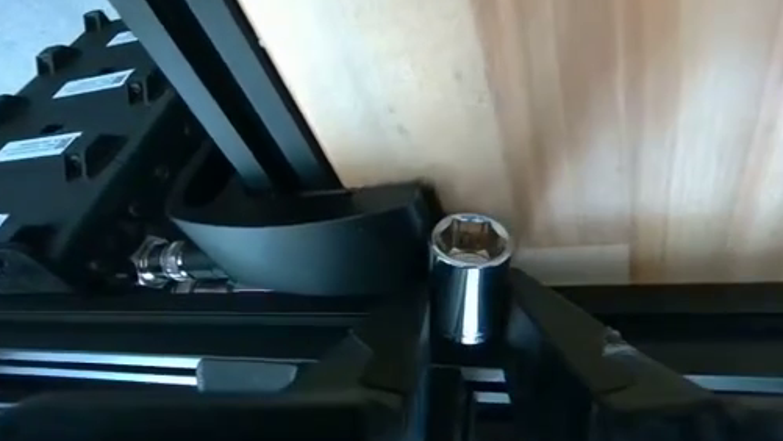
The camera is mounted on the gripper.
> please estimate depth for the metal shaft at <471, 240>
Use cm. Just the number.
9.8
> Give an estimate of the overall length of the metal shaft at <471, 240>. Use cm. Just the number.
2.6
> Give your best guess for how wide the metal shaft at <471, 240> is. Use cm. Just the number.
1.4
